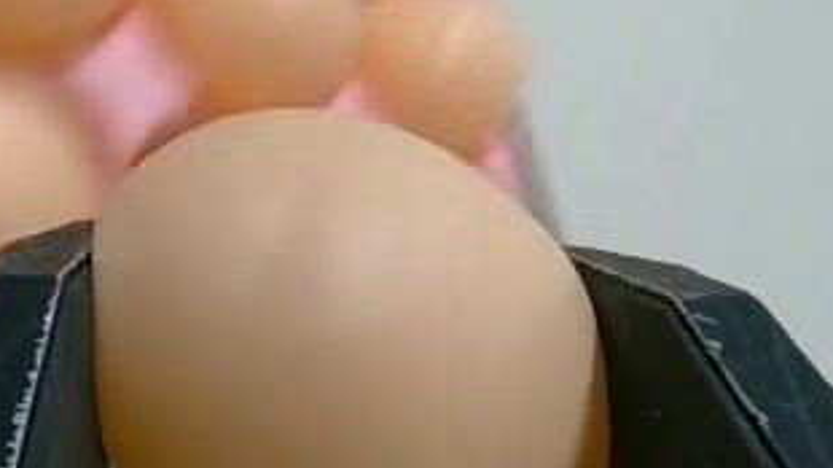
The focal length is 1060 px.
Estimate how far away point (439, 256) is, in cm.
8.4
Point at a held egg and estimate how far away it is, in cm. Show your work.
Pixel: (342, 356)
Endpoints: (98, 359), (600, 359)
Span in pixels = 600 - 98 = 502 px
True span ~ 4.1 cm
Depth = focal length * true span / span in pixels = 1060 * 4.1 / 502 = 8.7 cm
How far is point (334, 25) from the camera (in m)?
0.184
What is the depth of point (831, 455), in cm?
6.5
